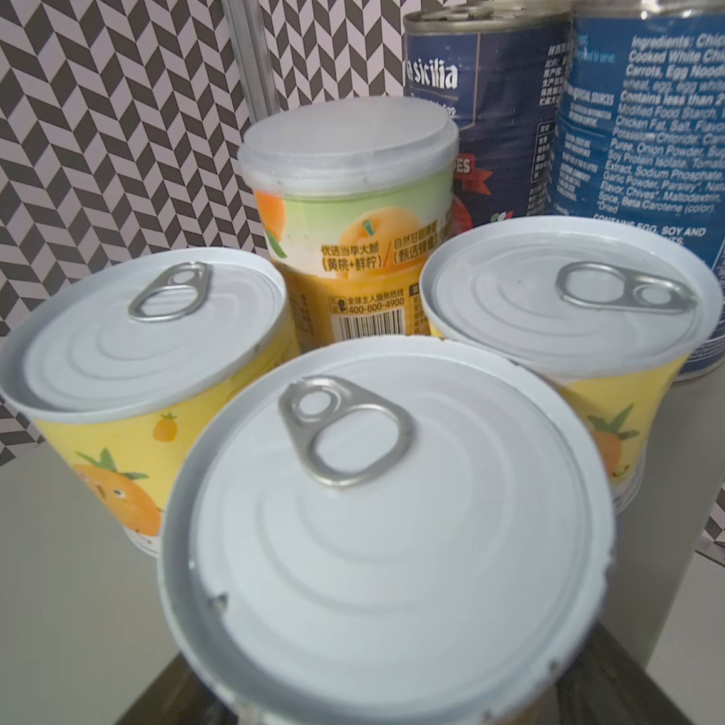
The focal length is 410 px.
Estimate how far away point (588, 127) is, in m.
0.13
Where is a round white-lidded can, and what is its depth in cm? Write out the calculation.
Pixel: (389, 533)
Edge pixels: (163, 538), (611, 548)
Size in the image = sqrt((611 - 163)**2 + (548 - 538)**2) = 448 px
Real size ~ 7.0 cm
Depth = focal length * real size / size in the image = 410 * 7.0 / 448 = 6.4 cm
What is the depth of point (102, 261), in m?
0.53
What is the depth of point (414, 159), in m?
0.13
